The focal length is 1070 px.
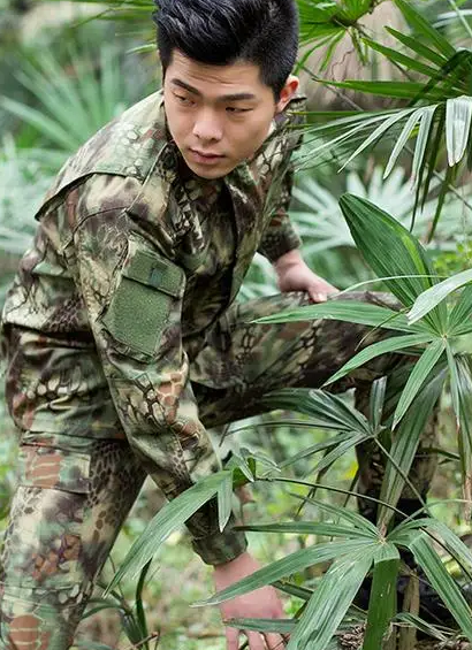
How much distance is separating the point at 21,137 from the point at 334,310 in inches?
163

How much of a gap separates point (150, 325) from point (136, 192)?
0.77 feet

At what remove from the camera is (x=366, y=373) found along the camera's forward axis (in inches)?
89.3

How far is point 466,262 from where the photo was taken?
2.58 m

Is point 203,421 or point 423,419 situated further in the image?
point 203,421

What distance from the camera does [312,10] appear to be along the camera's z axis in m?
2.21

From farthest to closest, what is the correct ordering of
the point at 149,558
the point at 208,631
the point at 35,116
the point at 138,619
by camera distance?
the point at 35,116 > the point at 208,631 > the point at 138,619 > the point at 149,558

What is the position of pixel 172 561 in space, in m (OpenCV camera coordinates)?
(-0.26, 0.95, 4.24)

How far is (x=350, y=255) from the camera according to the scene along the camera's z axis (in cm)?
486

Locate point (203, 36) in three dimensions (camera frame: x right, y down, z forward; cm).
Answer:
(-5, -47, 173)

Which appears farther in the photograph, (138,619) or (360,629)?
(138,619)

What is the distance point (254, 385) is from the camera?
7.82 feet

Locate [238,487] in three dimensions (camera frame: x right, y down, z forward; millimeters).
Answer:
(5, 300, 1963)

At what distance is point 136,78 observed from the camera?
6661mm

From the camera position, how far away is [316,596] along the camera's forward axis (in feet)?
5.01

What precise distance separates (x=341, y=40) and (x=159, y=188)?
2.32ft

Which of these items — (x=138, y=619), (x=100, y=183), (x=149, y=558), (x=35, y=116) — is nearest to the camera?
(x=149, y=558)

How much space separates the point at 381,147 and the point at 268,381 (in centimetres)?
180

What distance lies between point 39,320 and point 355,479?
2.31 feet

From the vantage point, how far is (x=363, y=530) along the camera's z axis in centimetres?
169

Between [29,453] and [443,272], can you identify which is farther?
[443,272]

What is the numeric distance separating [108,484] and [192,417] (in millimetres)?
300

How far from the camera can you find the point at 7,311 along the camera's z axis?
2.23 m
